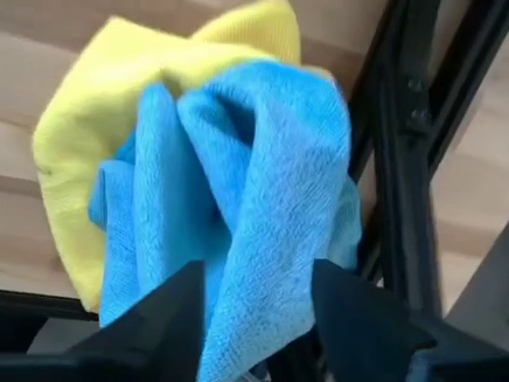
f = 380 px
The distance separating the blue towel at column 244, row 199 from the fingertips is 2 in.
